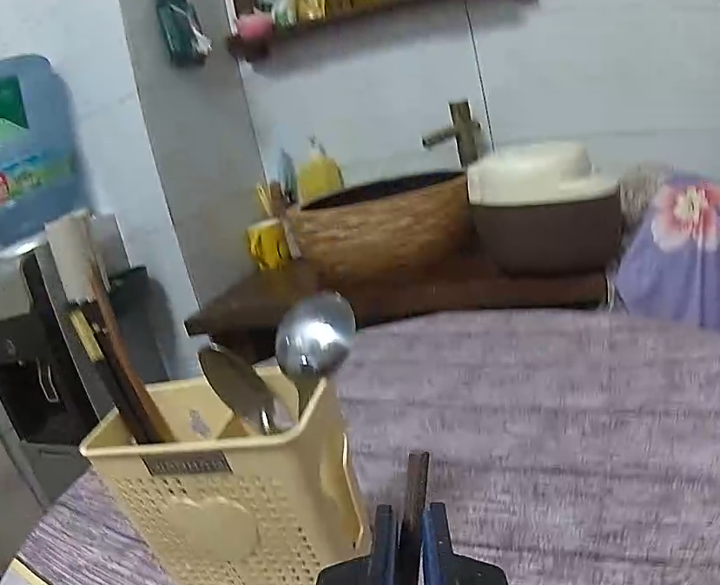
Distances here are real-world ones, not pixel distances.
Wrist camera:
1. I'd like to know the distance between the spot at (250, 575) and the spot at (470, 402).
Approximately 288 millimetres.
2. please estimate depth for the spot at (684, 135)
Approximately 1022 millimetres.
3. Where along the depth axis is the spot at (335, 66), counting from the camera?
Approximately 1238 millimetres.
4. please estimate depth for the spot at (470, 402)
Approximately 499 millimetres.
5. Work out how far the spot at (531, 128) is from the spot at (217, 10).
Approximately 842 millimetres.
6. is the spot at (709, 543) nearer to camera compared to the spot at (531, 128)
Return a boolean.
True
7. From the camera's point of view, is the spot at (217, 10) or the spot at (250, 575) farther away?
The spot at (217, 10).
